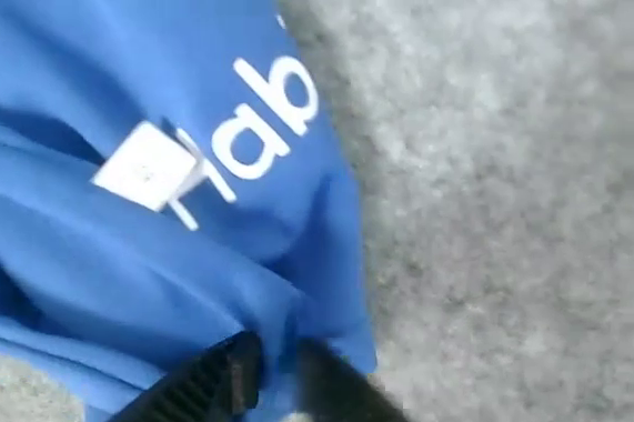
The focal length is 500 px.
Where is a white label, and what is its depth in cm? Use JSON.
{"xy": [149, 169], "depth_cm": 12.0}
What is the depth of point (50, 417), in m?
0.18
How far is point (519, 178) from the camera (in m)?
0.13
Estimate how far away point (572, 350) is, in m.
0.15
